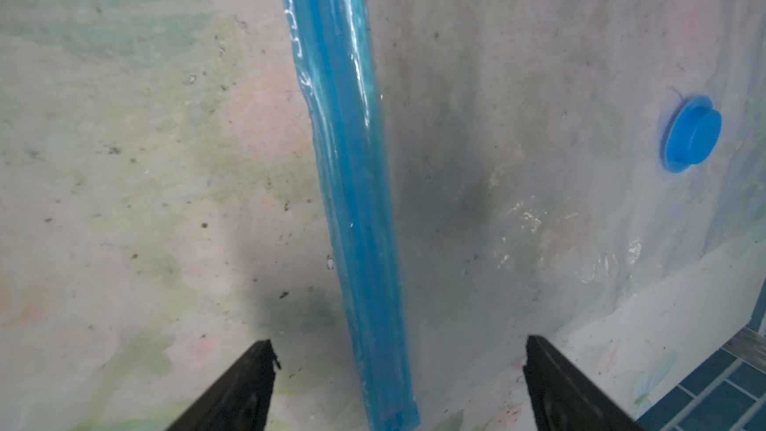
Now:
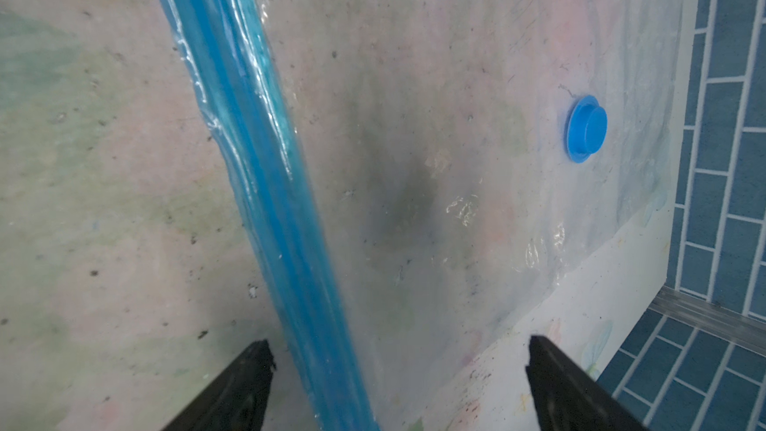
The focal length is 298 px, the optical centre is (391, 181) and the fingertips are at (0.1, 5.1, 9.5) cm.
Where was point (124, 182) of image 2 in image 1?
[236, 145]
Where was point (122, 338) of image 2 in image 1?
[220, 286]
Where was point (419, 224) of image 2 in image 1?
[492, 221]
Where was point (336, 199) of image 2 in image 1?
[416, 184]
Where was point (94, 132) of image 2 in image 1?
[217, 96]
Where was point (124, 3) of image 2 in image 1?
out of view
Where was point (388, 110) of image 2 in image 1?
[480, 99]
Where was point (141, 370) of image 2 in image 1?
[231, 317]
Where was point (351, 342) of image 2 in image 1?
[405, 323]
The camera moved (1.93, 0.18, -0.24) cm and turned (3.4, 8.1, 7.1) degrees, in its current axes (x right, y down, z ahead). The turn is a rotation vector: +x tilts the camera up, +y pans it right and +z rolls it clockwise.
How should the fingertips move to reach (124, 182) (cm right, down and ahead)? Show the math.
Match in image 1: (236, 145)
Lens distortion: small
With the camera's turn undone = (236, 145) rotated by (-3.4, -8.1, -7.1) degrees = (176, 184)
Parallax in x = 176 - 124 = 52 px
Pixels from centre = 176 - 391 = -215 px
Depth = (focal length * move right - pixels from centre * move ahead) / parallax = (298 * 1.93 - (-215) * (-0.24)) / 52 = (575.14 - 51.6) / 52 = 523.54 / 52 = 10.1 cm
Right of the camera = (x - centre x) * depth / focal length = (124 - 391) * 10.1 / 298 = -9.0 cm
Down from the camera = (y - centre y) * depth / focal length = (182 - 181) * 10.1 / 298 = 0.0 cm
Offset = (right, down, depth) - fingertips = (-9.0, 0.0, 10.1) - (0.1, 5.1, 9.5) = (-9.1, -5.1, 0.6) cm
Between the fingers? no
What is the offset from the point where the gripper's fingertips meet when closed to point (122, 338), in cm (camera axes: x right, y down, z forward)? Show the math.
Match in image 1: (220, 286)
Lens distortion: small
With the camera's turn undone = (220, 286) rotated by (-3.4, -8.1, -7.1) degrees = (171, 344)
Parallax in x = 171 - 122 = 49 px
Pixels from centre = 171 - 391 = -220 px
Depth = (focal length * move right - pixels from centre * move ahead) / parallax = (298 * 1.93 - (-220) * (-0.24)) / 49 = (575.14 - 52.8) / 49 = 522.34 / 49 = 10.7 cm
Right of the camera: about -9.7 cm
Down from the camera: about 5.3 cm
Offset = (right, down, depth) - fingertips = (-9.7, 5.3, 10.7) - (0.1, 5.1, 9.5) = (-9.8, 0.2, 1.2) cm
Between the fingers? no
